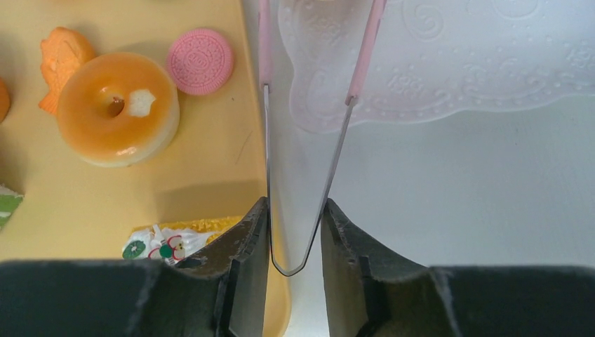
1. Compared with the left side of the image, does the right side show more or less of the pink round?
less
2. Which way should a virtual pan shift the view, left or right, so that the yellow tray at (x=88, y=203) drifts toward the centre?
left
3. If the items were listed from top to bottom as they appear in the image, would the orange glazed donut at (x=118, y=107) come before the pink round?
no
